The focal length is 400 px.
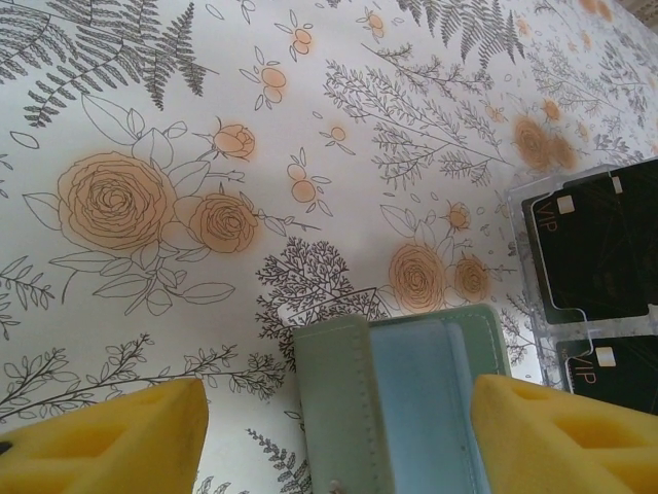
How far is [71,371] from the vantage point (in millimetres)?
131

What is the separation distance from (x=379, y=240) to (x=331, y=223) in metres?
0.029

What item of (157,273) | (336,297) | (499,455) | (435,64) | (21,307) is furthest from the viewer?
(435,64)

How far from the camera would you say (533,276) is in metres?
0.260

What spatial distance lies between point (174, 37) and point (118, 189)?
0.258 feet

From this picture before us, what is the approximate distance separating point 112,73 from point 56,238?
0.072 meters

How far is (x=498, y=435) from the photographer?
79 millimetres

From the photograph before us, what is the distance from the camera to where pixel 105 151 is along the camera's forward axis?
0.504ft

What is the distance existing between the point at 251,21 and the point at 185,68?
1.96 inches

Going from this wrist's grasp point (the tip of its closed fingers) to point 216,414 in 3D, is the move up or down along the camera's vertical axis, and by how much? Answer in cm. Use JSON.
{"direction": "down", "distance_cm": 2.8}

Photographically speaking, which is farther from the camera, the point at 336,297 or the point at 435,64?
the point at 435,64

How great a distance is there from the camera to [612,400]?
0.233 m

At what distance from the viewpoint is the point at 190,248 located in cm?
16.1

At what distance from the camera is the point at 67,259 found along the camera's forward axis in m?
0.138

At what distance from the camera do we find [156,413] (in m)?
0.073

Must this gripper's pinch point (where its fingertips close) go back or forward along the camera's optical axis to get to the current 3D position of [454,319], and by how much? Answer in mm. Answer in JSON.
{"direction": "forward", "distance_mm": 33}

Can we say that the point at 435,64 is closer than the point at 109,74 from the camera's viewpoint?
No

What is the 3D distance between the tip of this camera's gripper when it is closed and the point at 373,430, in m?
0.036

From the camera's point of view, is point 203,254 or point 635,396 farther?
point 635,396

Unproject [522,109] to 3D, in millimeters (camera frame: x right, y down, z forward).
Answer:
(151, -109, 315)

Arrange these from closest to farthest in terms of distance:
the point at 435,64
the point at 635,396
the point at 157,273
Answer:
the point at 157,273 < the point at 635,396 < the point at 435,64

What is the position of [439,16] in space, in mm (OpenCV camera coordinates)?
(78, -169, 290)

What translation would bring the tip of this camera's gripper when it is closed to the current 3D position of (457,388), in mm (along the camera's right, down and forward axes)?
(37, 10, 32)

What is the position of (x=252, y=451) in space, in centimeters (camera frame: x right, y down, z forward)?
(-3.1, 7.8, 15.3)

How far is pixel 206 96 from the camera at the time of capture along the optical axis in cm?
18.1

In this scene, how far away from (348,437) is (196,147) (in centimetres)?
13.0

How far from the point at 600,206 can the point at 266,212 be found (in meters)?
0.206
